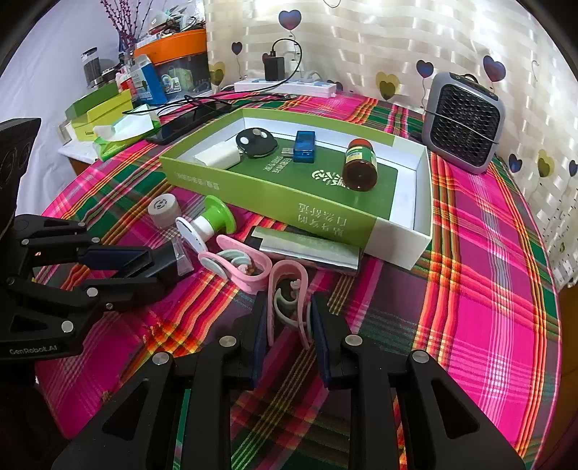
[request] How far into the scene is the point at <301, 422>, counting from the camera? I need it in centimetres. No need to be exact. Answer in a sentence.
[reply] From where the picture was taken, the point at <301, 422> is about 9 centimetres away.
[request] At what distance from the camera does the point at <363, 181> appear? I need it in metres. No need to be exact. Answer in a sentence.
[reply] In this image, the depth of the point at <363, 181> is roughly 0.18 metres.
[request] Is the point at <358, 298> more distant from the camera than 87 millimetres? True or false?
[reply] True.
